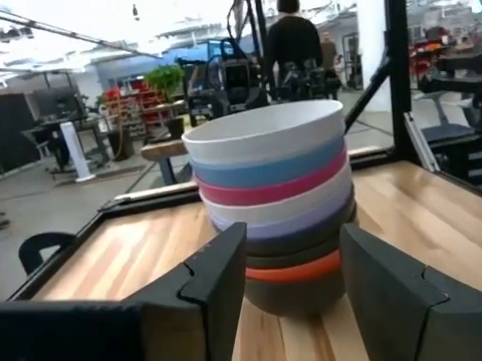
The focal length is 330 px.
Given the white bowl seen at (259, 135) and the black bowl seen at (285, 299), the closer one to the gripper is the white bowl.
